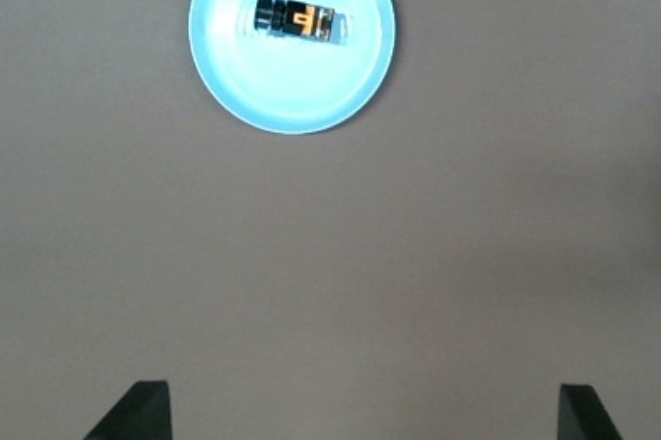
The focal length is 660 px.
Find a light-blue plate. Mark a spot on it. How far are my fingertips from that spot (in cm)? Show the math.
Where the fingertips would meet: at (365, 421), depth ≈ 16.4 cm
Light-blue plate: at (286, 84), depth ≈ 60.4 cm
Forward = object depth - fingertip depth = 60.4 - 16.4 = 44.0 cm
Right of the fingertips ≈ -10.0 cm
Down from the fingertips ≈ -14.3 cm
Distance = sqrt(forward^2 + right^2 + down^2) = sqrt(44.0^2 + (-10.0)^2 + (-14.3)^2) = 47.3 cm
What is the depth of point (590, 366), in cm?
64.0
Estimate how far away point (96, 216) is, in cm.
63.3
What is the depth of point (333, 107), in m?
0.602
